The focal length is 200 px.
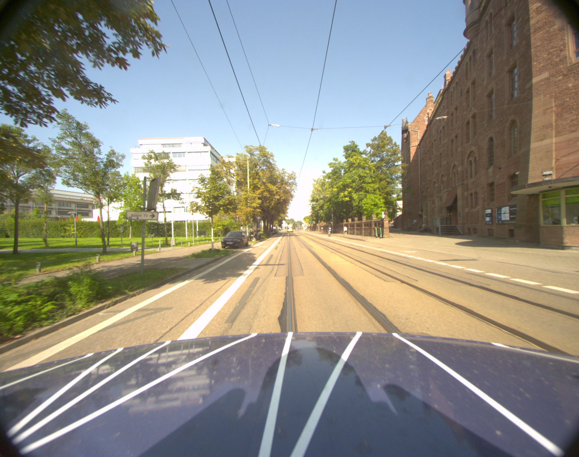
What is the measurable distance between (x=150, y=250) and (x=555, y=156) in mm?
27534

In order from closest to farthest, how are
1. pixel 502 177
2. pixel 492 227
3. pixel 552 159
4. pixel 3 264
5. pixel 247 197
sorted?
1. pixel 3 264
2. pixel 552 159
3. pixel 502 177
4. pixel 492 227
5. pixel 247 197

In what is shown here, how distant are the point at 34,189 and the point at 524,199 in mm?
32092

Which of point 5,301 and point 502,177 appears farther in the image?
point 502,177

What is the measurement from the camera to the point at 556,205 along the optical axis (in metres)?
9.60

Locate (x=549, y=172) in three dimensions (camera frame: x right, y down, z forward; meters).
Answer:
(14.79, -3.34, 11.61)

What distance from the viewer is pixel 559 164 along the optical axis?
11.4 m

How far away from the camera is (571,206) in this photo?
901 cm

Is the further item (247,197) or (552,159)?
(247,197)

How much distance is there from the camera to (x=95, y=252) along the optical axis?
53.4 ft

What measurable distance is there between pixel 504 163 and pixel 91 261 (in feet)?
91.1

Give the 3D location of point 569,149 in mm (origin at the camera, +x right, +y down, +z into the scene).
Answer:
(15212, -4429, 11102)

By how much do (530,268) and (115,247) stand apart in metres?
27.9

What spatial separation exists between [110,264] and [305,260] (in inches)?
386

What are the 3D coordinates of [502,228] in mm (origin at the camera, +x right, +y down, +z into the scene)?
(16190, -195, 15513)

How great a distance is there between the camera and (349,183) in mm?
36312

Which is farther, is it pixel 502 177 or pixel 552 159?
pixel 502 177

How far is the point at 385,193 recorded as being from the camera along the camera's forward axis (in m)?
40.2

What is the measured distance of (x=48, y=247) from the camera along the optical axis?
2013 cm

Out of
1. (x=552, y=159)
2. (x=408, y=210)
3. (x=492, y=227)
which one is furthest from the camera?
(x=408, y=210)

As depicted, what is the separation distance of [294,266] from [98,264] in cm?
962

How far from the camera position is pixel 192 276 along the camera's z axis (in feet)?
26.0

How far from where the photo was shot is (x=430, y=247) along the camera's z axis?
14.7 m
